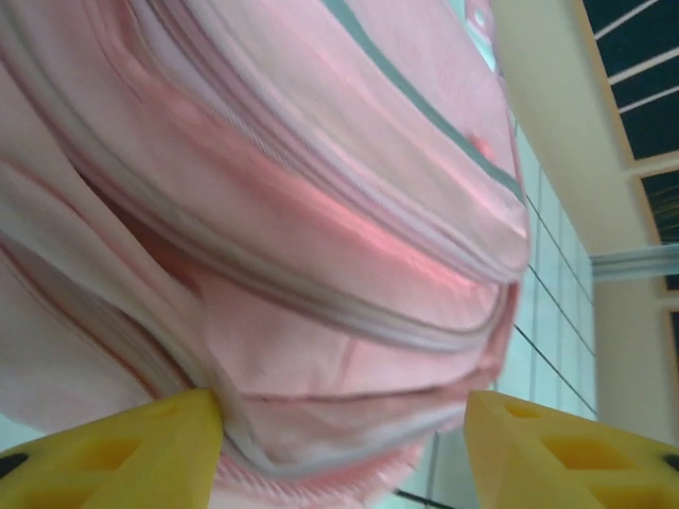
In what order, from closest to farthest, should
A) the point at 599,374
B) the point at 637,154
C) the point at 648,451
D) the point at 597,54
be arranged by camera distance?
the point at 648,451
the point at 597,54
the point at 637,154
the point at 599,374

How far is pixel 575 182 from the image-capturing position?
0.70 m

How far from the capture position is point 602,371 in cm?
75.6

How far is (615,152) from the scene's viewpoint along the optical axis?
63.6 centimetres

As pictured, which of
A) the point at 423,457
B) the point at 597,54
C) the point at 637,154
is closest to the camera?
the point at 423,457

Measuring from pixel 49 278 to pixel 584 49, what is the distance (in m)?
0.63

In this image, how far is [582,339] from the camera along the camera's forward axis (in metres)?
0.70

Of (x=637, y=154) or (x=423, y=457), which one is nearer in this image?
(x=423, y=457)

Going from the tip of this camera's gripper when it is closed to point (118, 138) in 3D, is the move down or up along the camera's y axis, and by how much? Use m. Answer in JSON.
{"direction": "up", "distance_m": 0.060}

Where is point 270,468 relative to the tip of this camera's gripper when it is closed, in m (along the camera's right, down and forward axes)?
(-0.018, 0.019, 0.011)

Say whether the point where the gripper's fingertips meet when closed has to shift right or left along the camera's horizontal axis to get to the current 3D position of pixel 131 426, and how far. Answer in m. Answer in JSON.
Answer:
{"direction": "left", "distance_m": 0.038}

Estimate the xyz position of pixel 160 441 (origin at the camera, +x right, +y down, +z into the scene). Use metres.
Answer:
(-0.029, 0.031, 0.069)

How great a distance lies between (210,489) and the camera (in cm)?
8.9

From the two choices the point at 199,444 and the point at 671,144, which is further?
the point at 671,144

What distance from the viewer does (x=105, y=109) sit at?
0.294ft

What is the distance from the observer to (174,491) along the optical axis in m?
0.07

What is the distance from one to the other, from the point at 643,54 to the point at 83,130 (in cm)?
64.2

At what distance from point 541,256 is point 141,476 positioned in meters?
0.61

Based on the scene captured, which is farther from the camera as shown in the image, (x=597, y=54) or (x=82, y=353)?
(x=597, y=54)

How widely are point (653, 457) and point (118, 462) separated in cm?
8.7

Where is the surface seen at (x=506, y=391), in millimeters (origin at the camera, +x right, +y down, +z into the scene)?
(176, 140, 434)

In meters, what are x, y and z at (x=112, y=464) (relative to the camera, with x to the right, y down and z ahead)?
(-0.039, 0.037, 0.073)

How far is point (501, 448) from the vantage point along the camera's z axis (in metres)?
0.07

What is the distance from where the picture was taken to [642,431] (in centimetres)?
68.4

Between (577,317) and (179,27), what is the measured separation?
29.50 inches

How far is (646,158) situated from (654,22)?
0.22 m

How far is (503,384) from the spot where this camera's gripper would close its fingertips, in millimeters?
389
